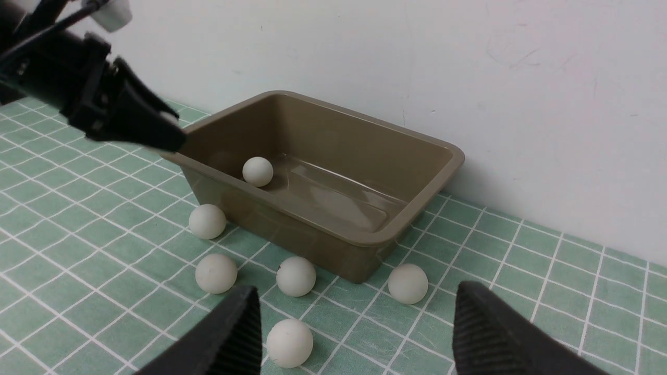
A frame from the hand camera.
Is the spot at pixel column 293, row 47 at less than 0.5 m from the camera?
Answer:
no
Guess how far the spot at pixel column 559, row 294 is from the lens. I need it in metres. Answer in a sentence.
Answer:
Measured from the camera, the spot at pixel column 559, row 294 is 0.526 m away.
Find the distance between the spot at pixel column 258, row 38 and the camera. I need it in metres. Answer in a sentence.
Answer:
The range from the camera to the spot at pixel column 258, row 38 is 0.722 m.
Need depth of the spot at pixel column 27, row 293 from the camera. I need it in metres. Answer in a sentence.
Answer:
The spot at pixel column 27, row 293 appears at a camera distance of 0.484 m.
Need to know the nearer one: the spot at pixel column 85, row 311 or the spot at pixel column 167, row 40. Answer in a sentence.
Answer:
Weighing the spot at pixel column 85, row 311 against the spot at pixel column 167, row 40 for camera distance, the nearer is the spot at pixel column 85, row 311.
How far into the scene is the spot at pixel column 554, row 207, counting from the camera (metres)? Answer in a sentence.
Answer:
The spot at pixel column 554, row 207 sits 0.612 m from the camera.
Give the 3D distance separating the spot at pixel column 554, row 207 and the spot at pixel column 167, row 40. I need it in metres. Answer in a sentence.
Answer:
The spot at pixel column 554, row 207 and the spot at pixel column 167, row 40 are 0.681 m apart.
